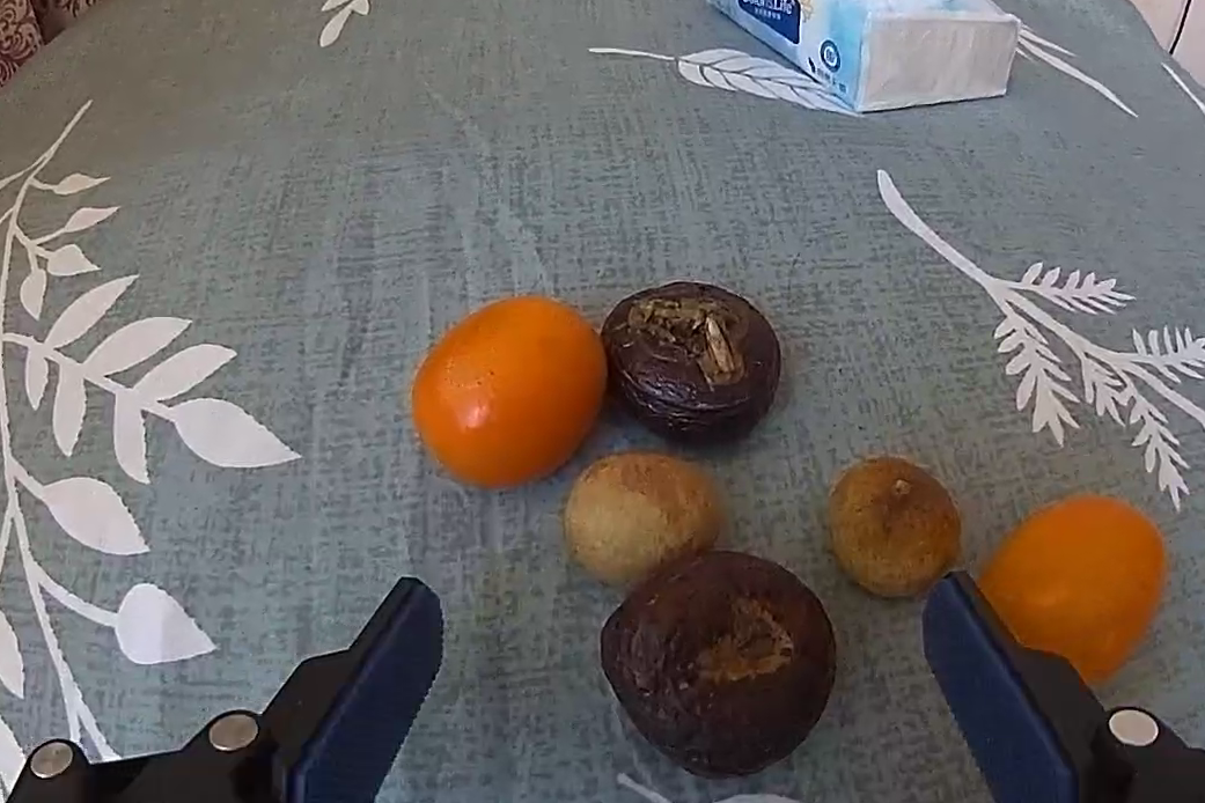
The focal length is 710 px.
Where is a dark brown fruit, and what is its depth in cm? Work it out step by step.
Location: (691, 360)
Edges: (611, 380), (779, 344)
Apparent size = √((779 - 611)² + (380 - 344)²) = 172 px
Actual size ≈ 3.8 cm
Distance = focal length × actual size / apparent size = 710 × 3.8 / 172 = 15.7 cm
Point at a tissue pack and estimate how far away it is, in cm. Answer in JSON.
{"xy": [859, 15], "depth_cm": 22.4}
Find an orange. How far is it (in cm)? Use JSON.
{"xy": [508, 389], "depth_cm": 13.2}
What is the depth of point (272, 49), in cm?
26.7
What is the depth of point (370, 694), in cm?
8.3
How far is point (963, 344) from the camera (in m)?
0.182
